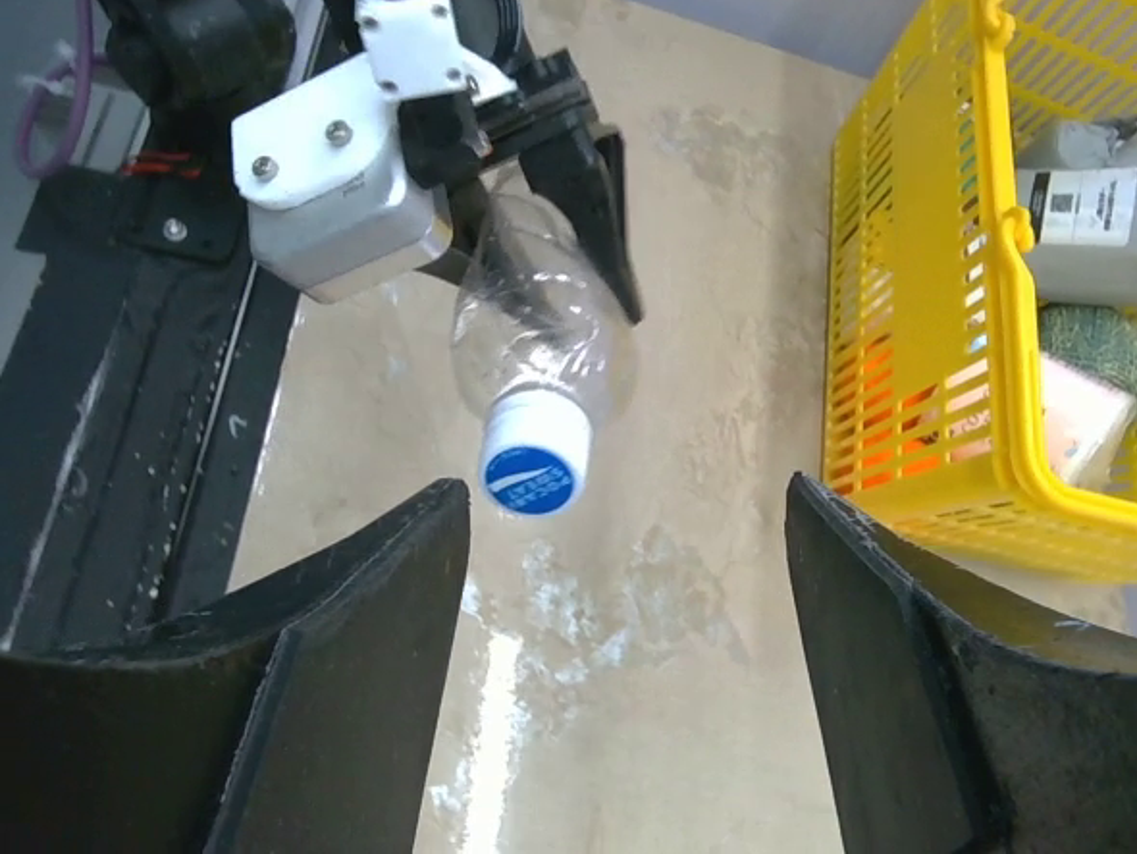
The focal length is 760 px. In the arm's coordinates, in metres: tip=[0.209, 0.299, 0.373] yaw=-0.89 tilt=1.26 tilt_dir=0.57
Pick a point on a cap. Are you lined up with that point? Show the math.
Cap: pixel (536, 434)
Spot straight below the gripper: (434, 629)
Error right in the picture ≈ -0.007 m, ignoring height (the point only appears right of the landing spot because of the viewpoint)
Error up in the picture ≈ 0.030 m
Picture right, in the arm's axes = (cos(yaw), sin(yaw)) = (cos(-0.89), sin(-0.89)) = (0.629, -0.777)
Picture up, in the arm's axes = (-sin(yaw), cos(yaw)) = (0.777, 0.629)
Move = error right × picture right + error up × picture up = -0.007 × (0.629, -0.777) + 0.030 × (0.777, 0.629) = (0.019, 0.024) m
New position = tip + move = (0.209, 0.299) + (0.019, 0.024) = (0.228, 0.323) m
Distance to move = √(0.019² + 0.024²) = 0.031 m
Lined up (within 0.02 m)? 0.031 ≥ 0.02, so no
